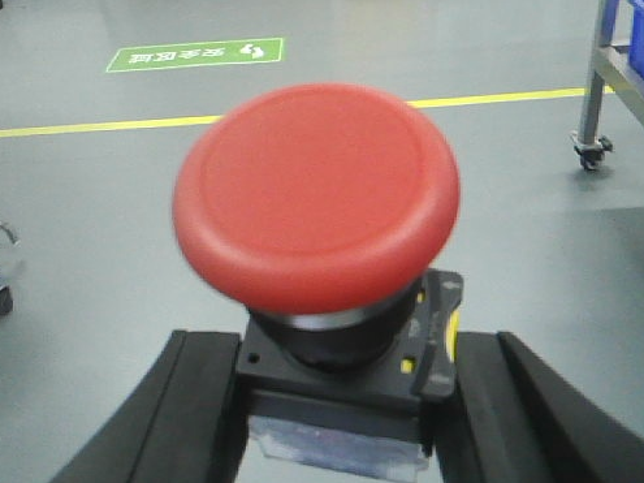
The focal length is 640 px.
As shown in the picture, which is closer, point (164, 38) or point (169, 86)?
point (169, 86)

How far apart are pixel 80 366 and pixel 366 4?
2440 mm

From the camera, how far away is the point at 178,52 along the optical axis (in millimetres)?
2951

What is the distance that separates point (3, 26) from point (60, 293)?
241.3 cm

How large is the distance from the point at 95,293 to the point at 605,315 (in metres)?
1.25

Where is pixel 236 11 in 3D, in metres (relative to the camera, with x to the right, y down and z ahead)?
(-0.452, -1.210, 3.342)

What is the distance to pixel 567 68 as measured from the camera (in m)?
2.47

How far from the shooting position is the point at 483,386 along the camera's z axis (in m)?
0.10

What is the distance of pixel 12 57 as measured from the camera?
10.100 feet

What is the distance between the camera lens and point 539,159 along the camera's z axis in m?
2.00

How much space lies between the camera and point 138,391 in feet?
0.33

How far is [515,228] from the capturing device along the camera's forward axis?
174.5 centimetres

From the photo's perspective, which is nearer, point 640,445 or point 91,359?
point 640,445

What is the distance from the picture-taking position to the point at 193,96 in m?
2.56

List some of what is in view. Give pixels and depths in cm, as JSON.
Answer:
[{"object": "red button", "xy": [318, 197], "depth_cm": 8.8}]

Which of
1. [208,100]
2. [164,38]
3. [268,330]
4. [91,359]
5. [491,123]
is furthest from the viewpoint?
[164,38]

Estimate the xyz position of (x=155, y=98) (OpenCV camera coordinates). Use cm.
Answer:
(-66.8, -57.6, 258.3)

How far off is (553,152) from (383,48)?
1071 mm
